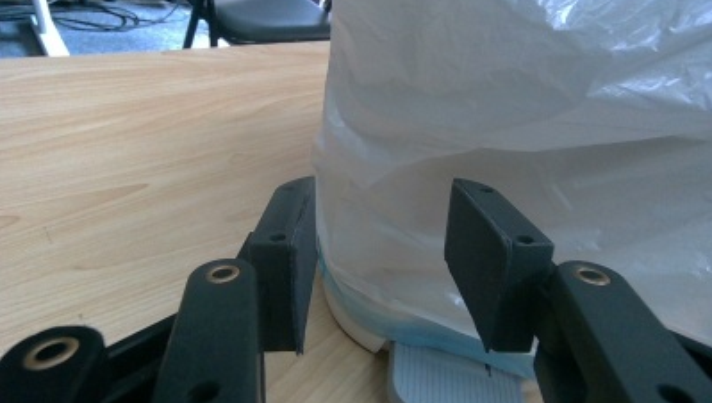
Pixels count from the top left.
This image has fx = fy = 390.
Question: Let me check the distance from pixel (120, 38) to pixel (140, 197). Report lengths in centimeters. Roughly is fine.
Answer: 171 cm

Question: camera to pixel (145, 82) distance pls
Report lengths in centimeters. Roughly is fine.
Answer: 36 cm

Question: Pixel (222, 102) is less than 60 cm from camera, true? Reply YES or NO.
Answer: YES

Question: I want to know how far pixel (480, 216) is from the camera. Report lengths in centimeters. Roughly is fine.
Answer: 9 cm

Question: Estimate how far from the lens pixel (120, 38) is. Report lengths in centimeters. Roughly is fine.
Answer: 159 cm

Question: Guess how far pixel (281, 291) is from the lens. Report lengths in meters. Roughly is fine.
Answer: 0.08 m

